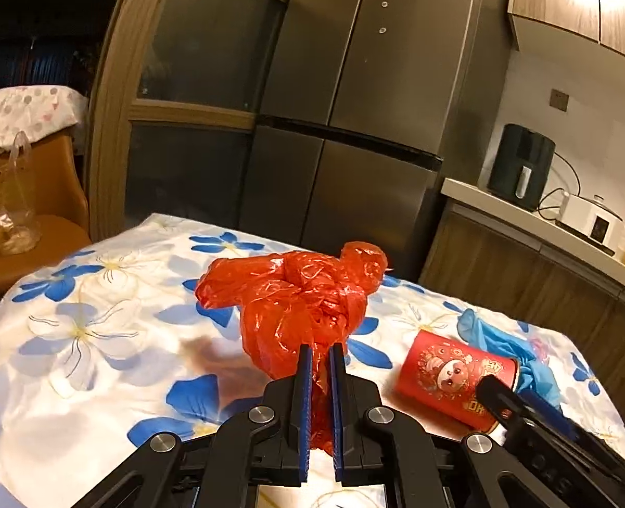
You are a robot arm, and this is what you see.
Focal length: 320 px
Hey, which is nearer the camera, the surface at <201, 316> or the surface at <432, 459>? The surface at <432, 459>
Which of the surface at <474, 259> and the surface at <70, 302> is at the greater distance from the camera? The surface at <474, 259>
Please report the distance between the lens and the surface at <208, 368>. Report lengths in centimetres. 20.5cm
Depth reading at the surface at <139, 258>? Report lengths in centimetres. 32.0cm
